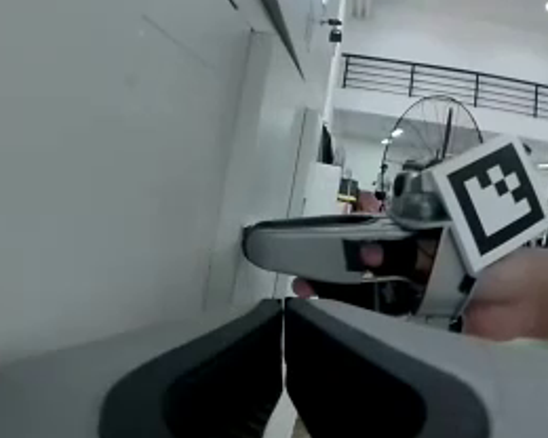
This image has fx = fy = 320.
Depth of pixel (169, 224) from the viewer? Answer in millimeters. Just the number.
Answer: 167
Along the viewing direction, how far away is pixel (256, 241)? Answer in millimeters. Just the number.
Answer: 211
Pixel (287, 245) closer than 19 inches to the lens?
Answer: yes
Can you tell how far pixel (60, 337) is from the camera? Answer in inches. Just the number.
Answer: 4.2
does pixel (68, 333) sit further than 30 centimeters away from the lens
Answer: no
